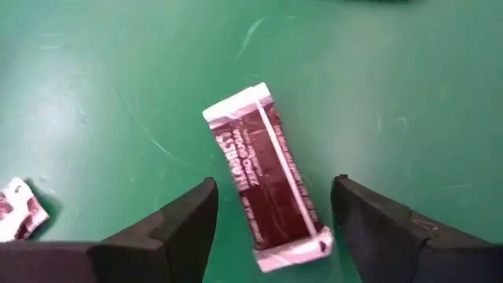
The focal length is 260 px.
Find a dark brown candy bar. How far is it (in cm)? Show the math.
Location: (267, 185)
Edge pixels: (237, 93), (300, 263)
Apparent span = sqrt((300 - 237)**2 + (263 - 93)**2) = 181 px
Real span ~ 7.5 cm
Depth = focal length * real span / apparent span = 260 * 7.5 / 181 = 10.8 cm
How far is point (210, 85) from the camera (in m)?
0.129
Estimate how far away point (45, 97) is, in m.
0.144
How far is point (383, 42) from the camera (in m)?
0.120
